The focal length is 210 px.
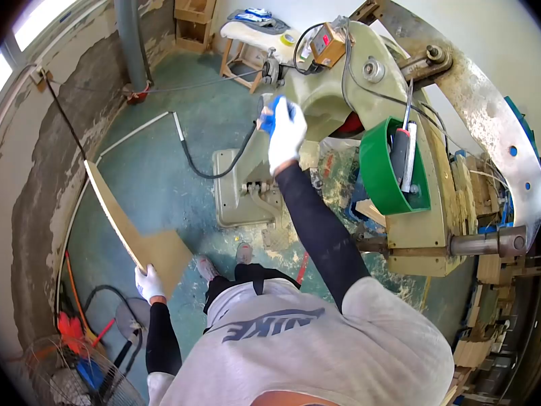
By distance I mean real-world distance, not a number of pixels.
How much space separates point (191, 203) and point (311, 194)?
1147 millimetres

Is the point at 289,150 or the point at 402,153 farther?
the point at 289,150

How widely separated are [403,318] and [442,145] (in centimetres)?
29.3

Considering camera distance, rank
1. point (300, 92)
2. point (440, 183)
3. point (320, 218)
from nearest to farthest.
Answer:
point (440, 183) → point (320, 218) → point (300, 92)

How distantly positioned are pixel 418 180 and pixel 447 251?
4.73 inches

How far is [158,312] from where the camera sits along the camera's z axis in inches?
17.38

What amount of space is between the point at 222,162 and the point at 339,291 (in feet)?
3.963

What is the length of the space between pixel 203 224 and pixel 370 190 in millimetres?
1236

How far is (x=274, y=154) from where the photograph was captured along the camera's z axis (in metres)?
0.375

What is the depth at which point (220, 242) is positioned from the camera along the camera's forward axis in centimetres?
139.9

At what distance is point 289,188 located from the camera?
37.4cm

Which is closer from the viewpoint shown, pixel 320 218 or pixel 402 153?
pixel 402 153

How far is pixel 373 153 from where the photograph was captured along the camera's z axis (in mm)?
260

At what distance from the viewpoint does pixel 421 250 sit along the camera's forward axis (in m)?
0.270

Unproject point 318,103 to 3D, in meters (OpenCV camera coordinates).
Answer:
(0.127, -0.266, 0.497)

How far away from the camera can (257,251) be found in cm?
145.9

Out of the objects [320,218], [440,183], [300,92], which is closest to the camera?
[440,183]

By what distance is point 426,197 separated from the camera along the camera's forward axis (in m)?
0.247

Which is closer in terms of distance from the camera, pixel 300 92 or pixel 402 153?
pixel 402 153

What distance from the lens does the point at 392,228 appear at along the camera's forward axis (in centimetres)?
31.7

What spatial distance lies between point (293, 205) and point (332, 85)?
300 millimetres

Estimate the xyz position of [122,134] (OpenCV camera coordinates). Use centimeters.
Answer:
(-115.0, -53.5, 123.4)

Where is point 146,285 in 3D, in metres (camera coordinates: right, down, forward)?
(-0.360, 0.235, 0.485)
